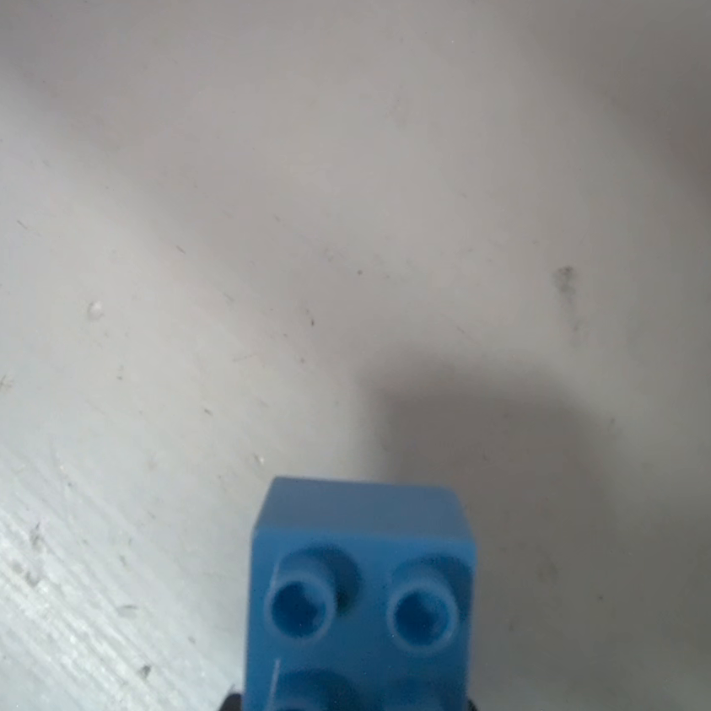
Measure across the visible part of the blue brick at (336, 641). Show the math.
Actual size ≈ 2.9 cm
Endpoints: (248, 637), (469, 649)
Size in the image = sqrt((469 - 248)^2 + (649 - 637)^2) = 221 px
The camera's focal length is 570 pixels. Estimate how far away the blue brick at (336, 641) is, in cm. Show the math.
Depth = focal length * actual size / size in the image = 570 * 2.9 / 221 = 7.5 cm
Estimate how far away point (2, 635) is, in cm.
12.4
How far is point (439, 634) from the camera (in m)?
0.072
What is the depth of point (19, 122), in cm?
13.0
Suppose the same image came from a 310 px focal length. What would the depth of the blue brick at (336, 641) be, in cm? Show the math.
Depth = focal length * actual size / size in the image = 310 * 2.9 / 221 = 4.1 cm
